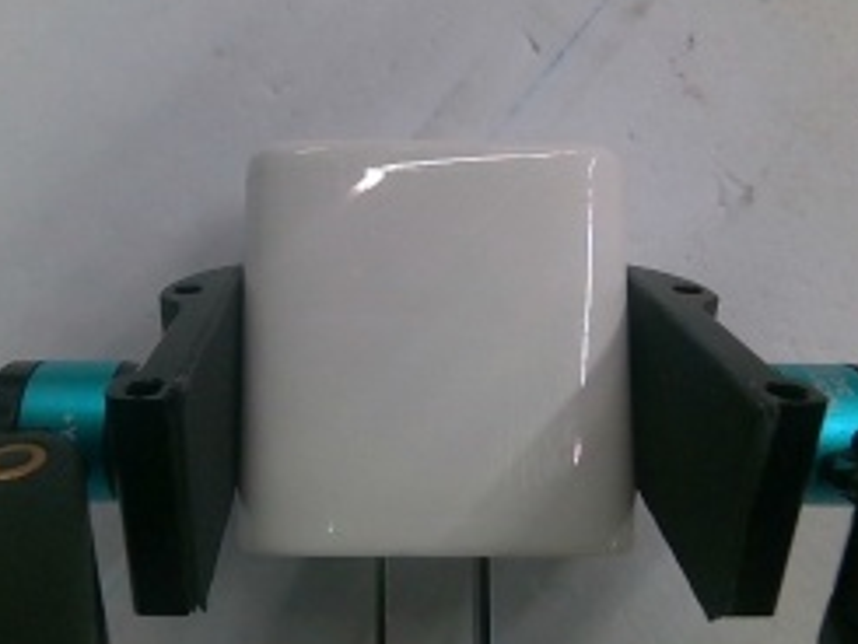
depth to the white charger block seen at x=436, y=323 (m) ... 0.08
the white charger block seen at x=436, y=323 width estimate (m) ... 0.04
